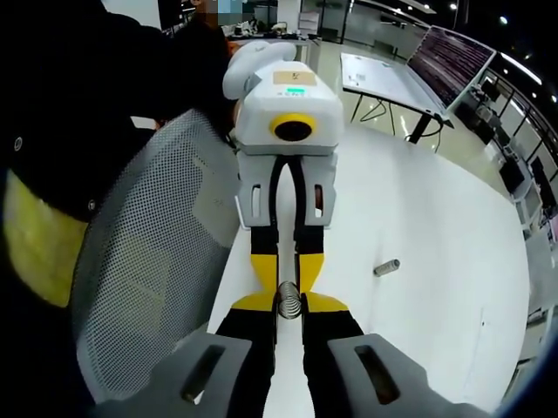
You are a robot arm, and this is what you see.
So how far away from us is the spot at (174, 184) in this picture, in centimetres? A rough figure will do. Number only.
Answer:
20
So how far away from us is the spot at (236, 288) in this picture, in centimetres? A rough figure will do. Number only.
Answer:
24
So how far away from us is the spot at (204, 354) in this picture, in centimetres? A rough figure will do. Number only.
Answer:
5
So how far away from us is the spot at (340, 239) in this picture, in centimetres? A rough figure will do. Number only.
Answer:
28
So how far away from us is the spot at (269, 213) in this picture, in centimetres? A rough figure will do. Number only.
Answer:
15
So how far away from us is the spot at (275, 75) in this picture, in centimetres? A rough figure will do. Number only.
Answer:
9
